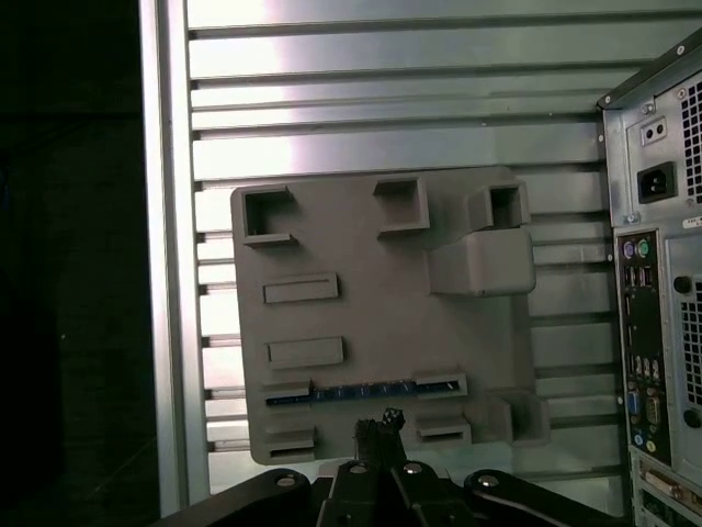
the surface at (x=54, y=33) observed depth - 112.6 centimeters
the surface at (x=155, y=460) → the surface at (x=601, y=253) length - 117.1 centimeters
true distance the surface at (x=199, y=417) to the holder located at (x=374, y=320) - 15.2 centimeters
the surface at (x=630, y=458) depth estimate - 32.0 centimeters
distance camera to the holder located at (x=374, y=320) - 32.4 centimeters
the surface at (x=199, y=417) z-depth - 32.6 centimeters
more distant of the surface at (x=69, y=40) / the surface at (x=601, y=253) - the surface at (x=69, y=40)
